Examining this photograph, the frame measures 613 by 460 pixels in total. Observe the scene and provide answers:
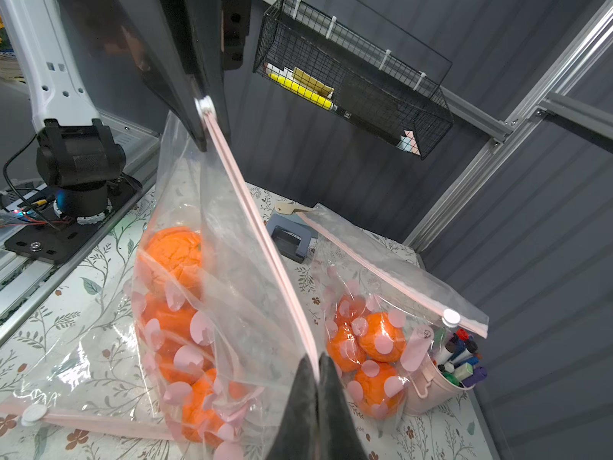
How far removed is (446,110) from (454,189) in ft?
0.722

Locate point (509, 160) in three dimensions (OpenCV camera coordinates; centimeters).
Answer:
(50.2, -16.1, 60.7)

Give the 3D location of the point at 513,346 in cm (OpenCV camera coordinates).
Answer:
(41.1, 21.5, 49.1)

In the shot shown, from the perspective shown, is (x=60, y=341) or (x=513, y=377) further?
(x=513, y=377)

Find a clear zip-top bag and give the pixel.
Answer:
[241,278]

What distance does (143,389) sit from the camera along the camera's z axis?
0.318m

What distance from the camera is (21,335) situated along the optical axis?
311 mm

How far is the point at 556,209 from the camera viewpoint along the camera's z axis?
47.7 cm

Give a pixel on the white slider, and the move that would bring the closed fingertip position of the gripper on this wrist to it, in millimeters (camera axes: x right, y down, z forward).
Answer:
(205, 107), offset (-59, -110, 44)

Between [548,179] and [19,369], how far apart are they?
0.869m

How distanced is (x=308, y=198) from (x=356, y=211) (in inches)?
5.99

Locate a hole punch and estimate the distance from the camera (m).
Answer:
(289,239), 0.569 m

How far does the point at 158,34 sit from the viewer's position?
12.7 cm

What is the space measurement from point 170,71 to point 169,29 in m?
0.018

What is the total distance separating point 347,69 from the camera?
546 mm

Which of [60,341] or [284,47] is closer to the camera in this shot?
[60,341]

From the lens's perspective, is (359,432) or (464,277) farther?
(464,277)

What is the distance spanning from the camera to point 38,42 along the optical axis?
1.019ft

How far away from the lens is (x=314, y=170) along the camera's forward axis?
712 millimetres

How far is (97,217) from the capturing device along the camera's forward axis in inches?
16.95
